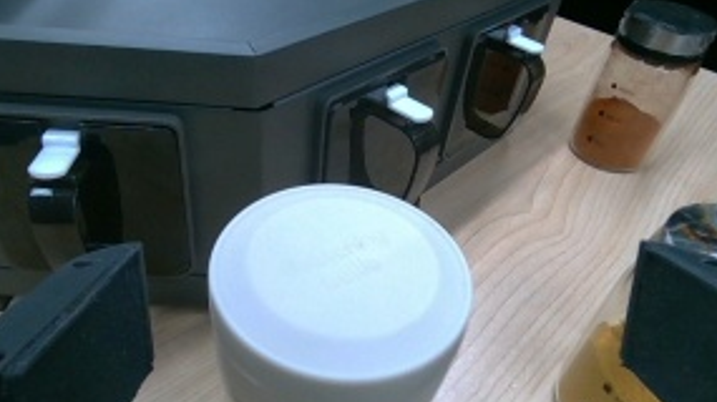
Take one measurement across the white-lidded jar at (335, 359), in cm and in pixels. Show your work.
Real size ≈ 4.8 cm
Edges: (220, 359), (451, 359)
Apparent size = 451 - 220 = 231 px
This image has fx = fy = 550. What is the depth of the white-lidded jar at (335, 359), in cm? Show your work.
Depth = focal length × real size / apparent size = 550 × 4.8 / 231 = 11.4 cm
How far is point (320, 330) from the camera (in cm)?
10.7
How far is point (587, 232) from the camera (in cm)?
35.7
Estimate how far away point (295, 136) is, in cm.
22.1
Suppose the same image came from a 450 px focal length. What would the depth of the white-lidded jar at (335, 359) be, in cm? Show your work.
Depth = focal length × real size / apparent size = 450 × 4.8 / 231 = 9.4 cm
